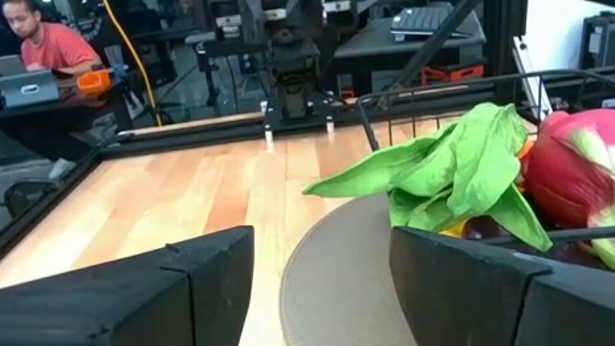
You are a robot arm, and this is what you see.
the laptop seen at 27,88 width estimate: 0.14 metres
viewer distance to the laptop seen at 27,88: 1.85 metres
